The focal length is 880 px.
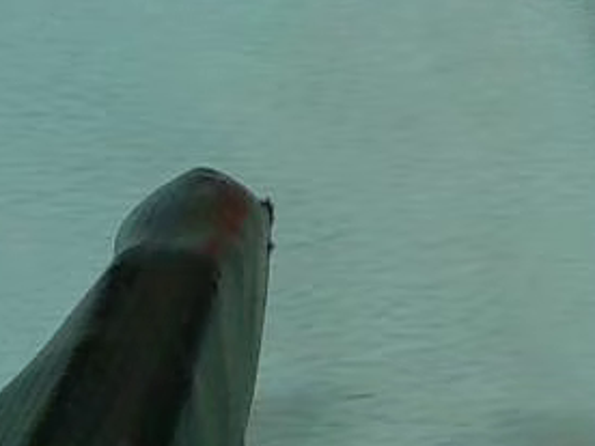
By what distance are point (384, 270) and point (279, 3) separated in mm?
72

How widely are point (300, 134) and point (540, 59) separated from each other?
58mm

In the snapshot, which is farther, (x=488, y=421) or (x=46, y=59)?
(x=46, y=59)

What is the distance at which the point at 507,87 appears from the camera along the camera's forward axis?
0.601 ft

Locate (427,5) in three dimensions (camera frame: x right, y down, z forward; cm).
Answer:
(3.0, -5.0, 19.8)

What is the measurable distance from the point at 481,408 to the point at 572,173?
0.054m

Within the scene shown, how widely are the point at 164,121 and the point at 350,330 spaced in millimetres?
55

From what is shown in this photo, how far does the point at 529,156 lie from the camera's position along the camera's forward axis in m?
0.172

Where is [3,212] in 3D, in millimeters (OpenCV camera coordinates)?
(-51, -2, 160)

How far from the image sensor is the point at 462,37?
192 millimetres

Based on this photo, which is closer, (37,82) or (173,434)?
(173,434)

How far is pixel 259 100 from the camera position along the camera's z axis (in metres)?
0.176

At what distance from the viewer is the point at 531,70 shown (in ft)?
0.610

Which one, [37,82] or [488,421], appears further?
[37,82]

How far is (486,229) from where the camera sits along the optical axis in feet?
0.530

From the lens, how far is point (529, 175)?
6.66 inches

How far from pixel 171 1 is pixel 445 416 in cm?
10.7

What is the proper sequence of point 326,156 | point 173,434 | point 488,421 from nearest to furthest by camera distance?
1. point 173,434
2. point 488,421
3. point 326,156

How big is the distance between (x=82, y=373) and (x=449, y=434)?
0.089m

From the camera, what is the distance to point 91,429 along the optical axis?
6.4 cm

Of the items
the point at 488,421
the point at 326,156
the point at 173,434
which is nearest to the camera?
the point at 173,434

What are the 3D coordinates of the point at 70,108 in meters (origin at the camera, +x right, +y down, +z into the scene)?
(-0.044, -0.022, 0.173)

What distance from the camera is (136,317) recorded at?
7.2 centimetres
